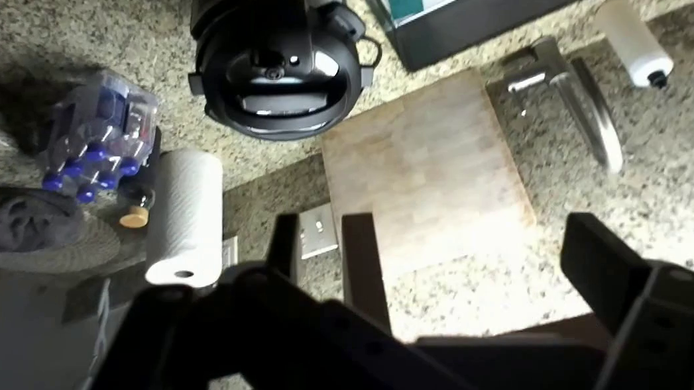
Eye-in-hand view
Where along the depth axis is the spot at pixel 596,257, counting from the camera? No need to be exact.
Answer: 14 cm.
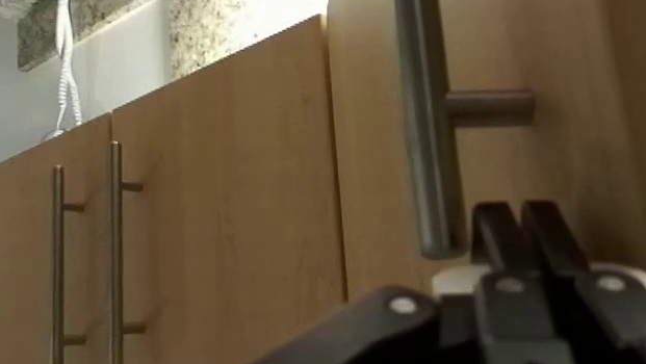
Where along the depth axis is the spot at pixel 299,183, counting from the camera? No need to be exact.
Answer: 57 cm.
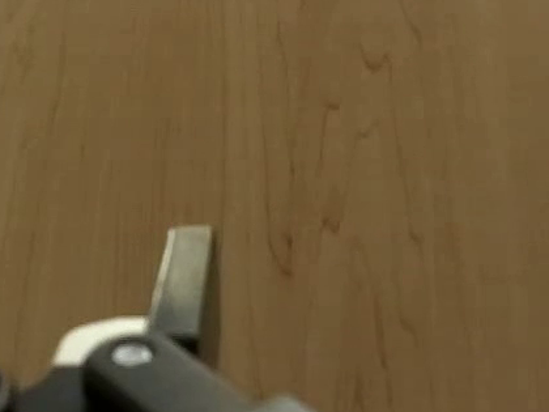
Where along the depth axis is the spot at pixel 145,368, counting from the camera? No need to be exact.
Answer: 12 cm.
